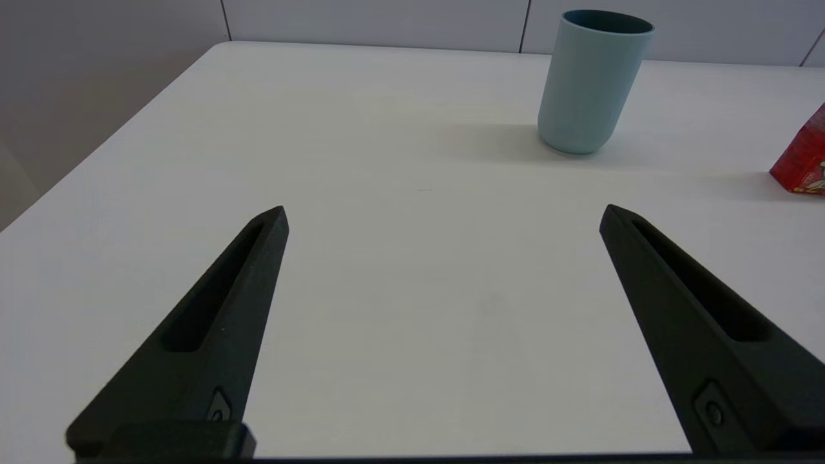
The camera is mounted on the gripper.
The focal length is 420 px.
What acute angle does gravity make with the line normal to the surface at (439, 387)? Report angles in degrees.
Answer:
0 deg
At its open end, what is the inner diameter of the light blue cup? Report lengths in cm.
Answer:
6.8 centimeters
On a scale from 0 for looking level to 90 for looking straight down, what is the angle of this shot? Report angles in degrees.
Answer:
41 deg
